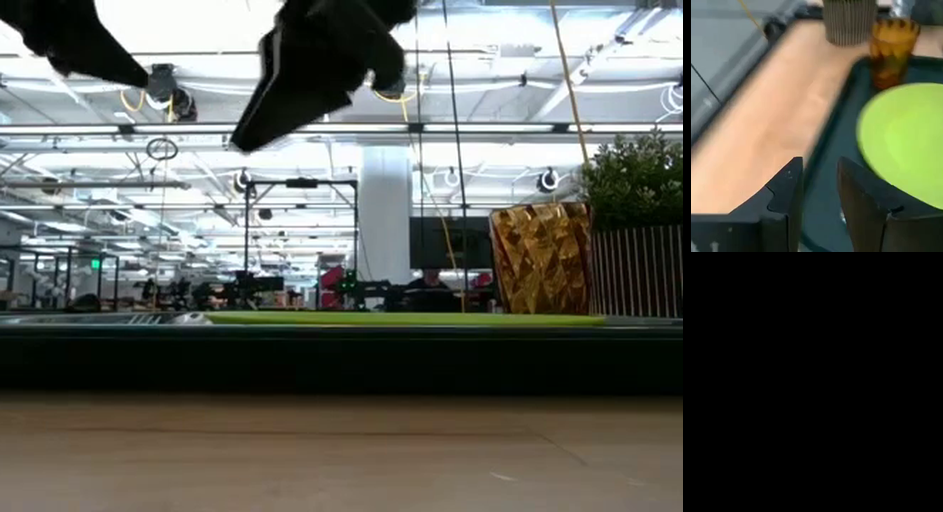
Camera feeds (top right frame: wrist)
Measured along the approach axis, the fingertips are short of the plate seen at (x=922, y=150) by 10 in.
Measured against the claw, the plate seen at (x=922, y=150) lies right.
